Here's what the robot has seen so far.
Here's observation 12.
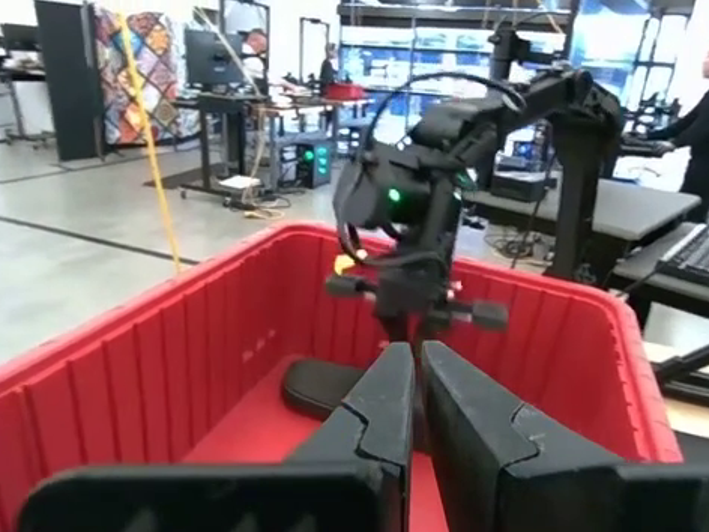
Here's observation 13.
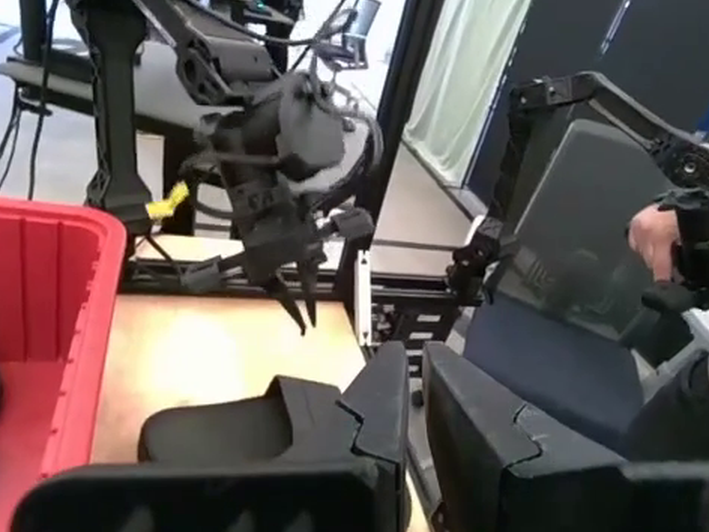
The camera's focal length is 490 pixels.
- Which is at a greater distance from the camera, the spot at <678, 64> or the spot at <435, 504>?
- the spot at <678, 64>
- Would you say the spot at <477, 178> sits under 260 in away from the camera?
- yes
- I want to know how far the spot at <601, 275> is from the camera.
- about 59.8 in
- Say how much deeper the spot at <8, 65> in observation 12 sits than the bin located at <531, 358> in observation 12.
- about 178.0 in
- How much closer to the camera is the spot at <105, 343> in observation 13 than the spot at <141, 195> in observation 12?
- 151.7 in
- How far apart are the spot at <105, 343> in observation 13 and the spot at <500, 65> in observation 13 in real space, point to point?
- about 145.1 in
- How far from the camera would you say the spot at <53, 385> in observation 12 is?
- about 13.5 in
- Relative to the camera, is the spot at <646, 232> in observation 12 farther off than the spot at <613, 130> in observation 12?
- yes
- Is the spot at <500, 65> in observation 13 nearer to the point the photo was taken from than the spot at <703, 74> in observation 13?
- no
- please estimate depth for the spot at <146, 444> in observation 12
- about 17.5 in
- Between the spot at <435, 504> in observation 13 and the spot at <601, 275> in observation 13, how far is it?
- about 47.9 in
